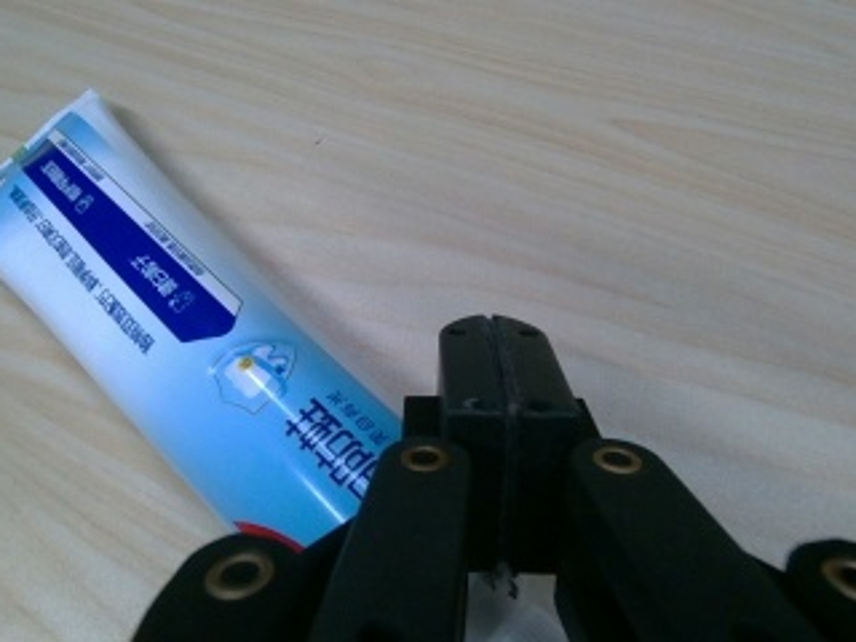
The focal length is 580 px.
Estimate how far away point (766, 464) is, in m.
0.12
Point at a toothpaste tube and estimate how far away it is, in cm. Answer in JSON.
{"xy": [258, 418], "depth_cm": 11.5}
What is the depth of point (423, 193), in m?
0.16
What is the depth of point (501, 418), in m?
0.08
